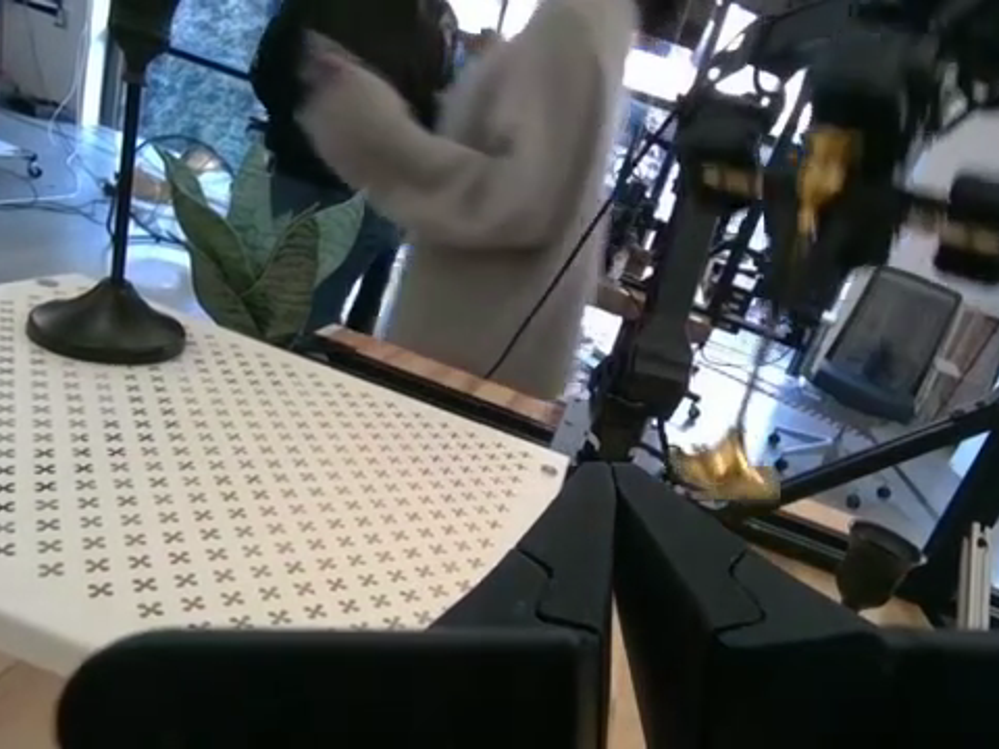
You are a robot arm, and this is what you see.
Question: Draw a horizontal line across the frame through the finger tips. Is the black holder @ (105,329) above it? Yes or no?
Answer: yes

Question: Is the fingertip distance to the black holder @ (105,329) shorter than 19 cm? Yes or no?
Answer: no

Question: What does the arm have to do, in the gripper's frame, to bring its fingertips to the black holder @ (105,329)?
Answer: left 22.8 cm, down 3.2 cm, forward 21.7 cm

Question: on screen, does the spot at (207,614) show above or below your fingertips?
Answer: below

